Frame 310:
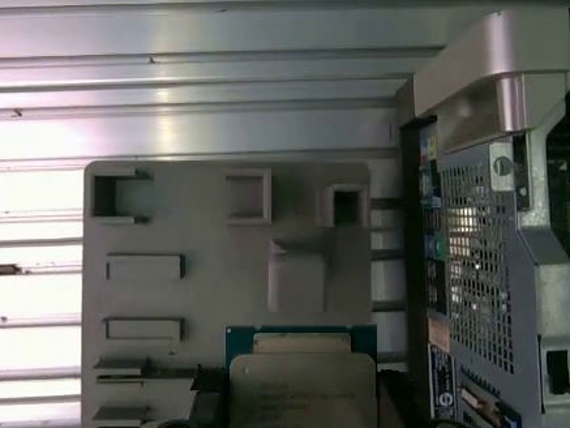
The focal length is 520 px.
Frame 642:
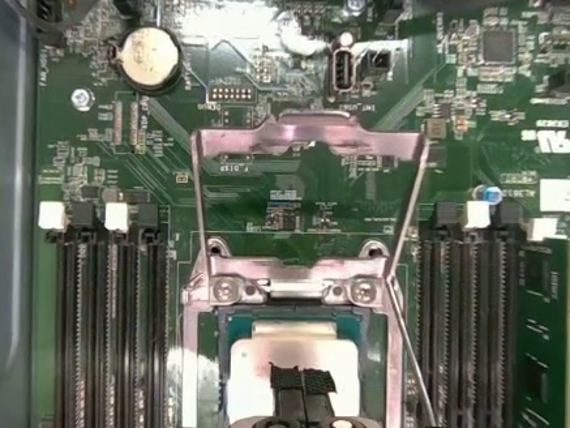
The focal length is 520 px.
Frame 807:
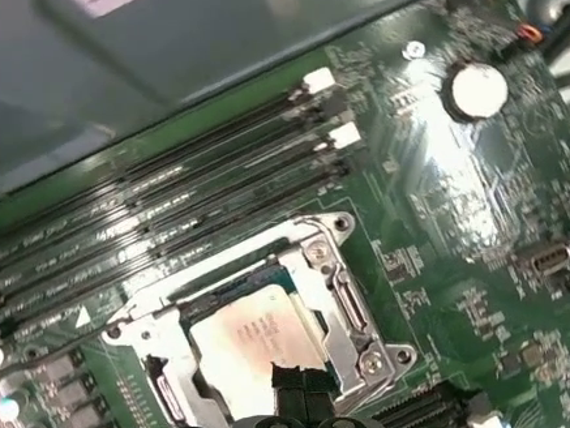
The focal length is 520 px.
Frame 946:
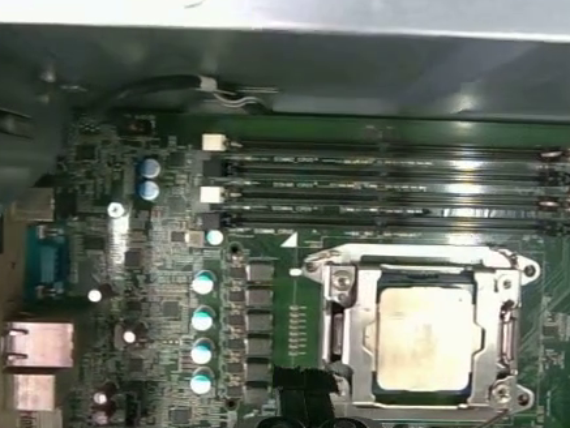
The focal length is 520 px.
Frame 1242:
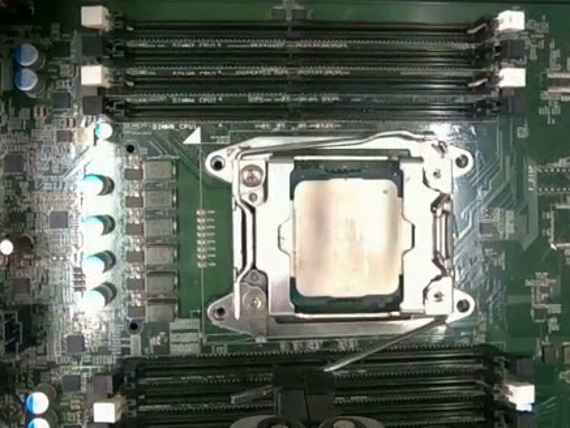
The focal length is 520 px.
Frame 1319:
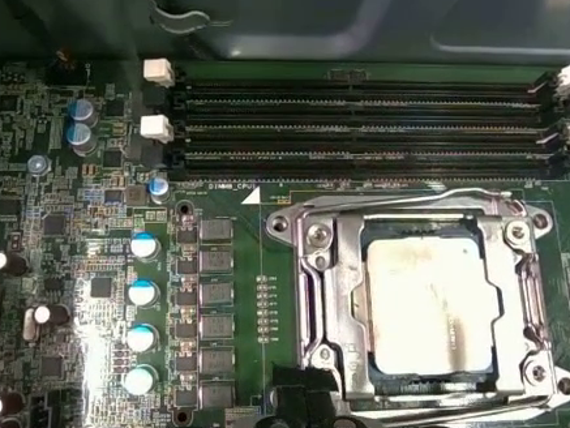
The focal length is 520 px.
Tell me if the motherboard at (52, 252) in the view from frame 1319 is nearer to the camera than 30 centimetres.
yes

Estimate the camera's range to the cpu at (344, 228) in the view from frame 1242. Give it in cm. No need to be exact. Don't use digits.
nineteen centimetres

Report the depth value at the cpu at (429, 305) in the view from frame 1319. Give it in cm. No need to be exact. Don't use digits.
seventeen centimetres

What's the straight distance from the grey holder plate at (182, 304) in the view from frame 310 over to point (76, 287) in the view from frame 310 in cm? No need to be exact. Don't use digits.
eight centimetres

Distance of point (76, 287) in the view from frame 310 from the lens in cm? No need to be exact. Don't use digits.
thirty-nine centimetres

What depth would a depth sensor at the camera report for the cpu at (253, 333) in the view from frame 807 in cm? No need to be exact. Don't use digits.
nineteen centimetres

